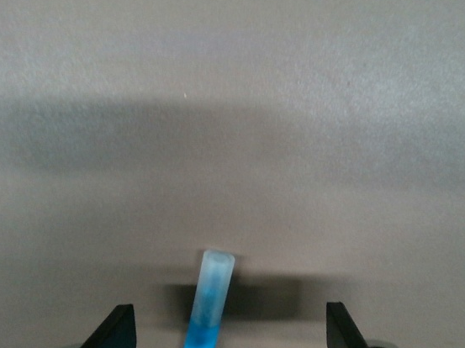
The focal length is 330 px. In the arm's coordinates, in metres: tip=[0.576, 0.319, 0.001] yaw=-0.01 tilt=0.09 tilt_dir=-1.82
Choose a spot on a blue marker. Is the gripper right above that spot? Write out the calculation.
Blue marker: pixel (218, 264)
Spot straight below the gripper: (231, 306)
Error right in the picture ≈ -0.005 m
Error up in the picture ≈ 0.025 m
Picture right, in the arm's axes = (cos(yaw), sin(yaw)) = (cos(-0.01), sin(-0.01)) = (1.000, -0.010)
Picture up, in the arm's axes = (-sin(yaw), cos(yaw)) = (0.010, 1.000)
Move = error right · picture right + error up · picture up = -0.005 · (1.000, -0.010) + 0.025 · (0.010, 1.000) = (-0.005, 0.025) m
Goal = tip + move = (0.576, 0.319) + (-0.005, 0.025) = (0.571, 0.344) m
Length of the move = √((-0.005)² + 0.025²) = 0.025 m
Lined up (within 0.02 m)? 0.025 ≥ 0.02, so no
